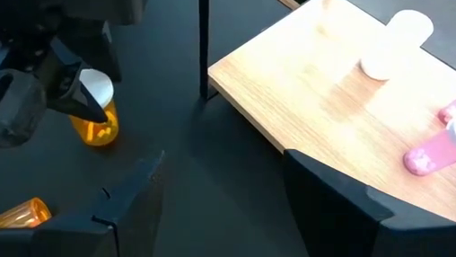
<question>how to center the jaws on the white bottle seen at (392, 37)? left or right, up or down, how much
In m, please. Count right and up as positive.</question>
<answer>(0.153, 0.031)</answer>
<question>Tell me whether the jaws would still fall short of the white bottle seen at (392, 37) once pushed 0.3 m along their axis. (Y/N)</question>
<answer>N</answer>
